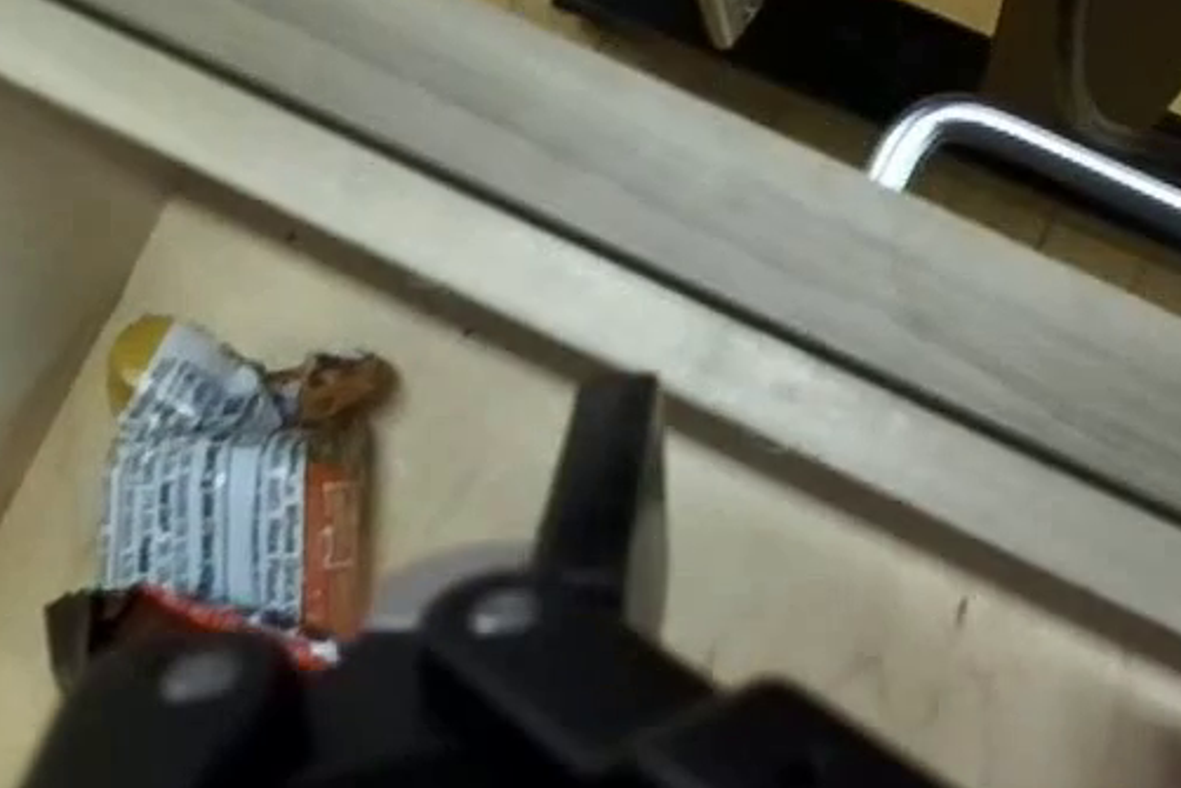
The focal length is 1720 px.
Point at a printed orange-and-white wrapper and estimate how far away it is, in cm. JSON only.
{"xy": [215, 521], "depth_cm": 28.1}
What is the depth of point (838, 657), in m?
0.30
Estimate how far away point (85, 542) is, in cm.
30.9
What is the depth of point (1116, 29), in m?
0.65
